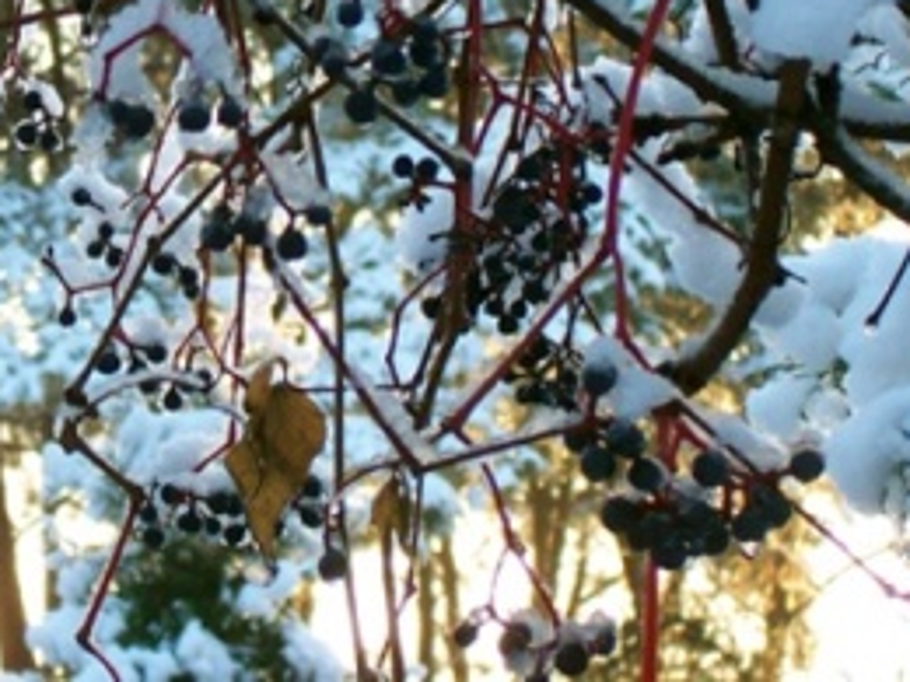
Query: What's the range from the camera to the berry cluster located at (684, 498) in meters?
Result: 0.75 meters from the camera.
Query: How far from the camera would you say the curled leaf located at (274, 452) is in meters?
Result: The depth is 0.85 meters.
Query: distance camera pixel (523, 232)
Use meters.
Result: It's about 0.98 meters away.
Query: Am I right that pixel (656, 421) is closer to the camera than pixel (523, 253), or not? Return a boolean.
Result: true
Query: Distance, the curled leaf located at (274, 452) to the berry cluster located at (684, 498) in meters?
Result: Roughly 0.13 meters.
